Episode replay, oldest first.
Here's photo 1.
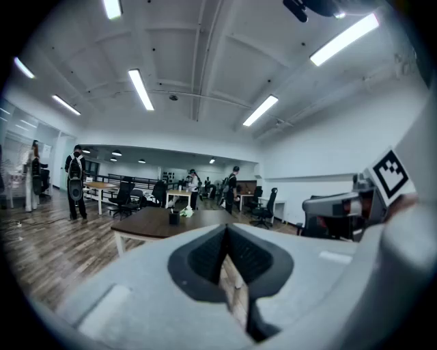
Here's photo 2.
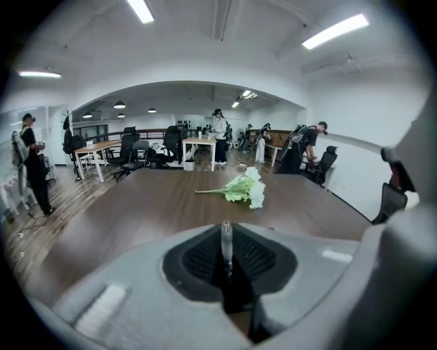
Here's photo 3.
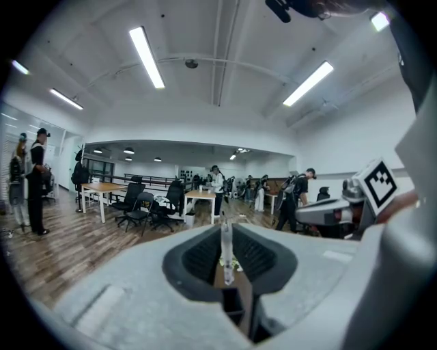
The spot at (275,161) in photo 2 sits 3.84 meters from the camera.
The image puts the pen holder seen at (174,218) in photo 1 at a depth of 0.86 meters.
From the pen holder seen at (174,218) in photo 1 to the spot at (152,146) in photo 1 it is 3.16 meters.
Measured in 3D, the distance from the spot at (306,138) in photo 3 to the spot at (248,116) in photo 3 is 1.99 meters.
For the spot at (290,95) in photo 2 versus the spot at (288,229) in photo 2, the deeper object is the spot at (290,95) in photo 2.
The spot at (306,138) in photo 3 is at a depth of 2.68 meters.
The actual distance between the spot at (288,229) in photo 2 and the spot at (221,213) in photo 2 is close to 0.22 meters.
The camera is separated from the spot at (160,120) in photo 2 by 4.33 meters.
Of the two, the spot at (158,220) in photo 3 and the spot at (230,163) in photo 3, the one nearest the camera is the spot at (158,220) in photo 3.
